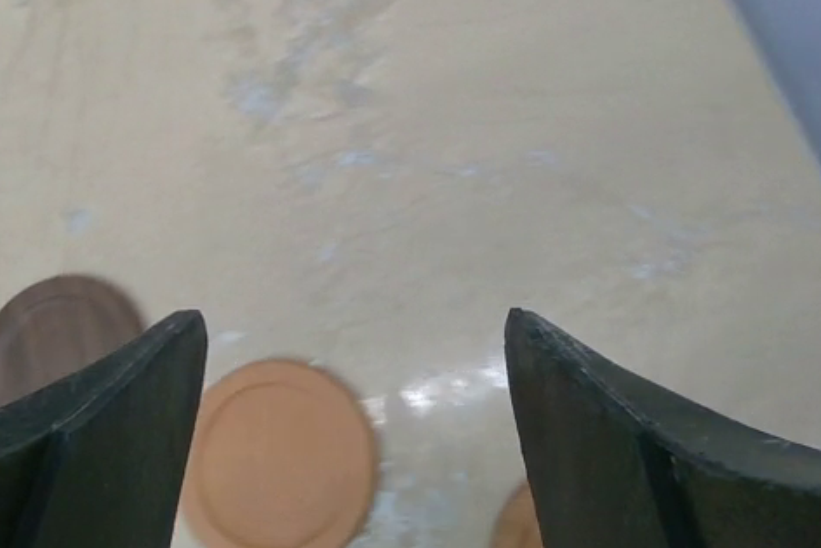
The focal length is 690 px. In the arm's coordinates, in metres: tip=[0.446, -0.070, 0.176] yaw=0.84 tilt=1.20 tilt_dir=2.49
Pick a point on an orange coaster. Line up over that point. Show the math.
Orange coaster: at (282, 467)
Going straight down, the gripper lands at: (428, 397)
Gap right in the picture ≈ -0.062 m
Gap up in the picture ≈ -0.029 m
Picture right, in the arm's axes = (cos(yaw), sin(yaw)) = (cos(0.84), sin(0.84)) = (0.667, 0.745)
Picture up, in the arm's axes = (-sin(yaw), cos(yaw)) = (-0.745, 0.667)
Move = gap right * picture right + gap up * picture up = -0.062 * (0.667, 0.745) + (-0.029) * (-0.745, 0.667) = (-0.020, -0.066) m
Target = tip + move = (0.446, -0.070) + (-0.020, -0.066) = (0.426, -0.136) m
Distance to move = sqrt((-0.020)^2 + (-0.066)^2) = 0.069 m
Lined up before moving (within 0.02 m)? 0.069 >= 0.02, so no
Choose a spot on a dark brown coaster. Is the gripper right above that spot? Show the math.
Dark brown coaster: at (65, 320)
Going straight down, the gripper lands at: (428, 397)
Gap right in the picture ≈ -0.173 m
Gap up in the picture ≈ 0.037 m
Picture right, in the arm's axes = (cos(yaw), sin(yaw)) = (cos(0.84), sin(0.84)) = (0.667, 0.745)
Picture up, in the arm's axes = (-sin(yaw), cos(yaw)) = (-0.745, 0.667)
Move = gap right * picture right + gap up * picture up = -0.173 * (0.667, 0.745) + 0.037 * (-0.745, 0.667) = (-0.143, -0.104) m
Target = tip + move = (0.446, -0.070) + (-0.143, -0.104) = (0.303, -0.174) m
Distance to move = sqrt((-0.143)^2 + (-0.104)^2) = 0.177 m
Lined up (within 0.02 m)? 0.177 >= 0.02, so no
